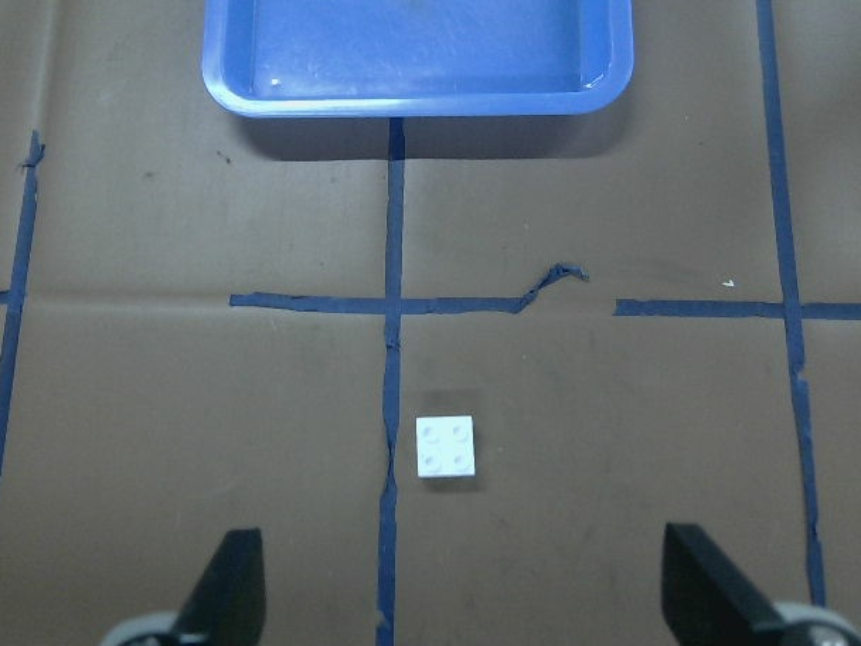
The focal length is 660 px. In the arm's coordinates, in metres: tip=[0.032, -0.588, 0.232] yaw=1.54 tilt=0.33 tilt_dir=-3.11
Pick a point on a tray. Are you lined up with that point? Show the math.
Tray: at (302, 40)
Where the gripper would land: (443, 489)
Offset right in the picture ~ -0.085 m
Offset up in the picture ~ 0.292 m
Picture right, in the arm's axes = (cos(yaw), sin(yaw)) = (cos(1.54), sin(1.54)) = (0.031, 1.000)
Picture up, in the arm's axes = (-sin(yaw), cos(yaw)) = (-1.000, 0.031)
Move = offset right * picture right + offset up * picture up = -0.085 * (0.031, 1.000) + 0.292 * (-1.000, 0.031) = (-0.295, -0.076) m
Target = tip + move = (0.032, -0.588) + (-0.295, -0.076) = (-0.263, -0.664) m
Distance to move = sqrt((-0.295)**2 + (-0.076)**2) = 0.305 m
Lined up (within 0.02 m)? 0.305 >= 0.02, so no
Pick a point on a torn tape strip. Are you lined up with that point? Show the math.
Torn tape strip: at (29, 206)
Where the gripper would land: (443, 489)
Offset right in the picture ~ -0.264 m
Offset up in the picture ~ 0.183 m
Picture right, in the arm's axes = (cos(yaw), sin(yaw)) = (cos(1.54), sin(1.54)) = (0.031, 1.000)
Picture up, in the arm's axes = (-sin(yaw), cos(yaw)) = (-1.000, 0.031)
Move = offset right * picture right + offset up * picture up = -0.264 * (0.031, 1.000) + 0.183 * (-1.000, 0.031) = (-0.191, -0.258) m
Target = tip + move = (0.032, -0.588) + (-0.191, -0.258) = (-0.159, -0.846) m
Distance to move = sqrt((-0.191)**2 + (-0.258)**2) = 0.321 m
Lined up (within 0.02 m)? 0.321 >= 0.02, so no
